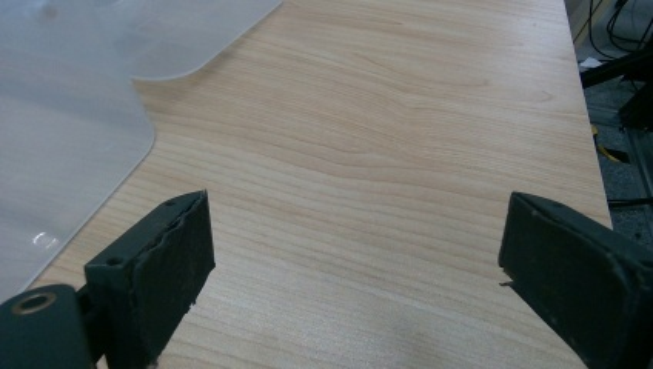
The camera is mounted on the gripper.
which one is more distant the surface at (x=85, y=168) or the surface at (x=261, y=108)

The surface at (x=261, y=108).

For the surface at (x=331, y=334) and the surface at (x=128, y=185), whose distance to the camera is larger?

The surface at (x=128, y=185).

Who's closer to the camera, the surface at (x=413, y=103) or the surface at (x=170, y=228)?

The surface at (x=170, y=228).

